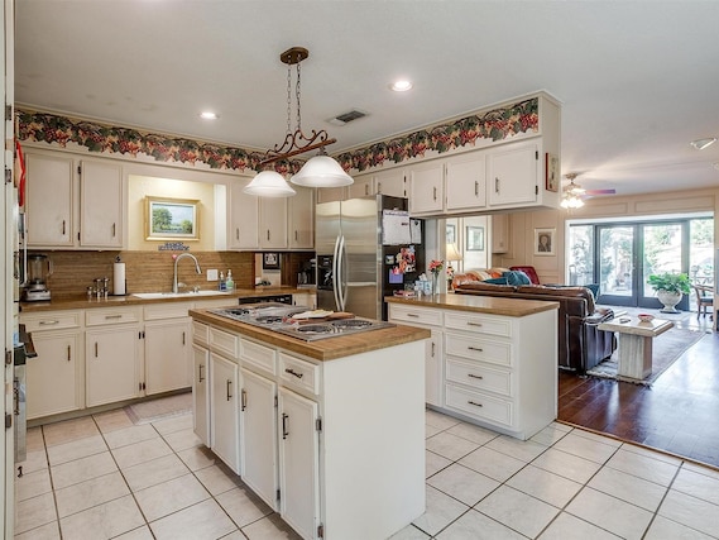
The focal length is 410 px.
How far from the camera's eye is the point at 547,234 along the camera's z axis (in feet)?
29.8

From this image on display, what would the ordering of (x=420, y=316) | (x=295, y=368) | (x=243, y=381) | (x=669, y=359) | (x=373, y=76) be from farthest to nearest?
(x=669, y=359) > (x=420, y=316) > (x=373, y=76) > (x=243, y=381) > (x=295, y=368)

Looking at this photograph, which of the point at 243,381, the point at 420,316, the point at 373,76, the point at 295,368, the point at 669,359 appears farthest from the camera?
the point at 669,359

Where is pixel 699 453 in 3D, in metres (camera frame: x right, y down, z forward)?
(2.24, 1.21, 2.70)

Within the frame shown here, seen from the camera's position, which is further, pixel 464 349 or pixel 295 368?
pixel 464 349

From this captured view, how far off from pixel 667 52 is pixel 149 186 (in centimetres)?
443

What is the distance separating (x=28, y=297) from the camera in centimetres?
329

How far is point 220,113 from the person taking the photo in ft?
11.6

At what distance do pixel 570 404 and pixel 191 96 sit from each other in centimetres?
411

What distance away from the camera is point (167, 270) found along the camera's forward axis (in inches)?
168

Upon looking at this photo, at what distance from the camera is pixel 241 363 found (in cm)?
220

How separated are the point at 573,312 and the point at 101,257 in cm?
486

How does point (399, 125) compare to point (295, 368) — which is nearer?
point (295, 368)

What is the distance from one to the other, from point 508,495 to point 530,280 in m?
6.88

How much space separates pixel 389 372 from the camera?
74.2 inches

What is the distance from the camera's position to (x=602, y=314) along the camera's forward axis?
4.72m

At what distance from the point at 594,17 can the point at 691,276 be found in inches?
358

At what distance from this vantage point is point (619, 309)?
9.27 m

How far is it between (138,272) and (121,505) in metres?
2.48

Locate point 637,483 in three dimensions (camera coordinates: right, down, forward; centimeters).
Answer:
(159, 122, 234)

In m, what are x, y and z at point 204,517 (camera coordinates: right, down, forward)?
(-0.79, 1.26, 2.05)

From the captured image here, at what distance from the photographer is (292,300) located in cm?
452

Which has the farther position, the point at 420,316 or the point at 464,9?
the point at 420,316
